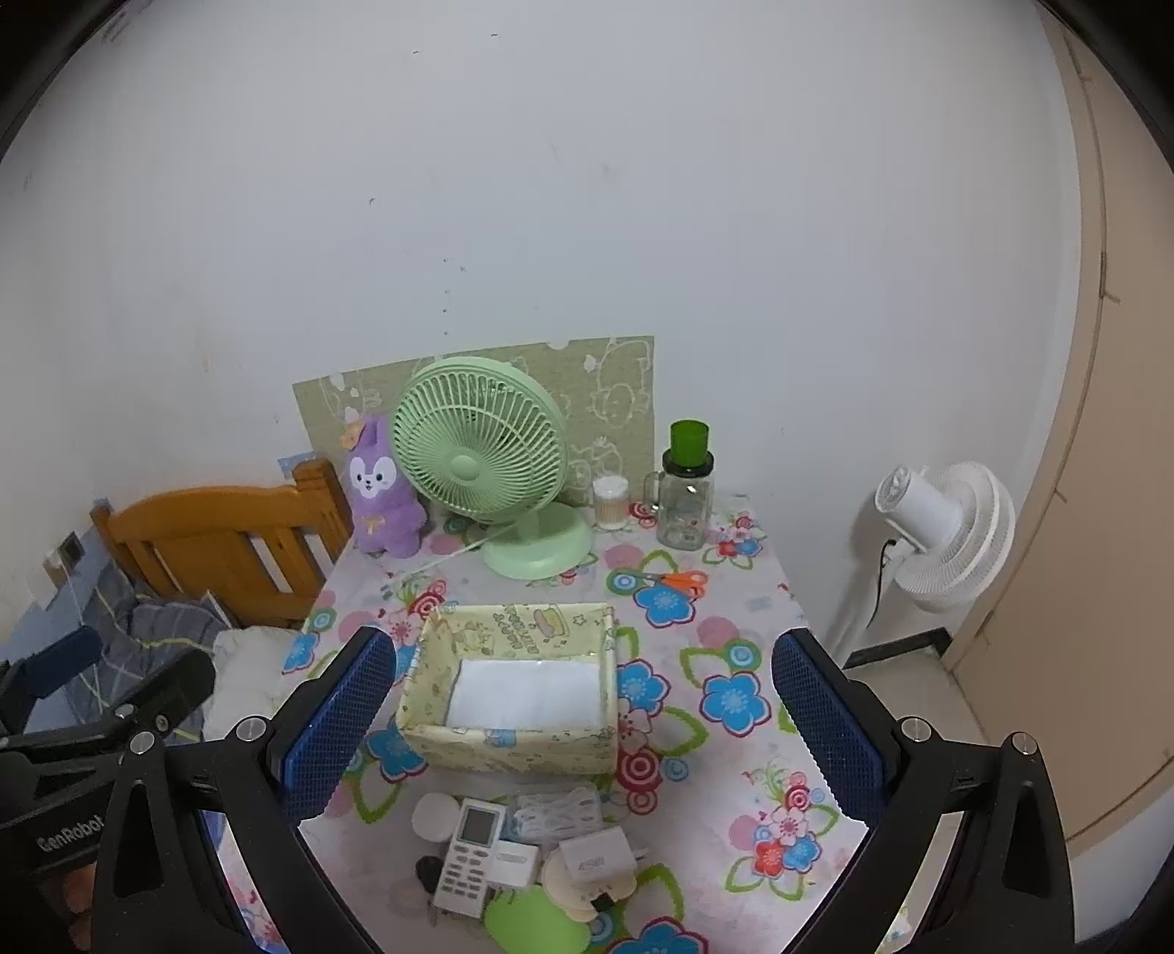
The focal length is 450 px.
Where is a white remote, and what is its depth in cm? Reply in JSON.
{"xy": [467, 856], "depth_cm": 30.3}
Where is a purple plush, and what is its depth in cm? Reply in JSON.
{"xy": [389, 514], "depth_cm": 65.5}
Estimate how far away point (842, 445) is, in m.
0.729
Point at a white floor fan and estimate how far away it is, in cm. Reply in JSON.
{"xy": [952, 514], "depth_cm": 58.8}
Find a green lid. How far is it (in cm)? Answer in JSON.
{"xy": [687, 435], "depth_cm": 56.5}
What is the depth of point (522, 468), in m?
0.484
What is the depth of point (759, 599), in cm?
56.0
